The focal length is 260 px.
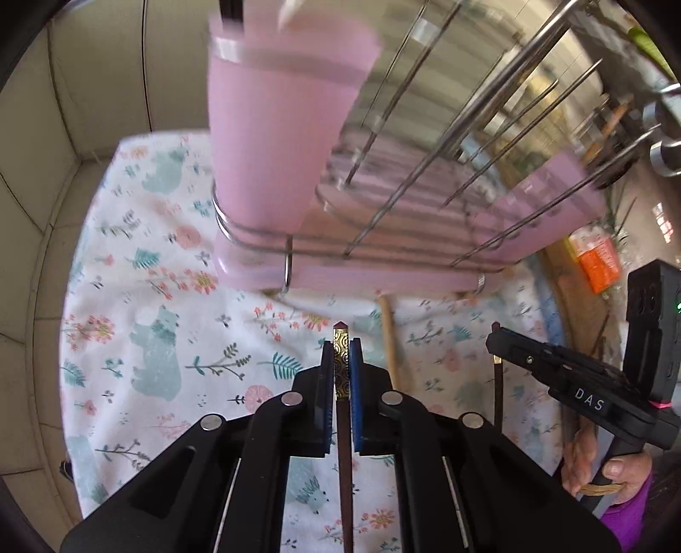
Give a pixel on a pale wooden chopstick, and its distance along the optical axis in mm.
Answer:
(390, 336), 197 mm

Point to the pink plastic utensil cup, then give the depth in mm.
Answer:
(277, 141), 83 mm

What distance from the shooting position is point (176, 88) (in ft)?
1.712

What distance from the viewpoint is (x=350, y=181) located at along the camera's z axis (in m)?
0.193

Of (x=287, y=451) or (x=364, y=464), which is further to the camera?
(x=364, y=464)

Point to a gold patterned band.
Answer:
[341, 366]

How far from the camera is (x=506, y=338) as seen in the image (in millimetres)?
160

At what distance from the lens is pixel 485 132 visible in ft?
1.288

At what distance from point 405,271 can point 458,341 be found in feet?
0.311

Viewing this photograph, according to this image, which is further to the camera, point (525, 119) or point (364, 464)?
point (525, 119)

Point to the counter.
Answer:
[162,340]

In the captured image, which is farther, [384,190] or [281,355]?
[384,190]

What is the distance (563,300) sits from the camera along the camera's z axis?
0.921ft

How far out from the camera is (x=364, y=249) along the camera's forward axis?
0.179m

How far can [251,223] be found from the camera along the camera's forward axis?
5.27 inches

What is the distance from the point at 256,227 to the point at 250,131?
0.218ft

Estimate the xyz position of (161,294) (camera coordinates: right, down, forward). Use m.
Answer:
(-0.128, 0.010, 0.155)

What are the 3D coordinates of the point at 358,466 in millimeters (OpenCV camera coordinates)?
(12, 132, 153)

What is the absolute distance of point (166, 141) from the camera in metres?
0.196

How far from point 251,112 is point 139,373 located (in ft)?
0.555

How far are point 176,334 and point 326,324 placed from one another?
0.107 meters
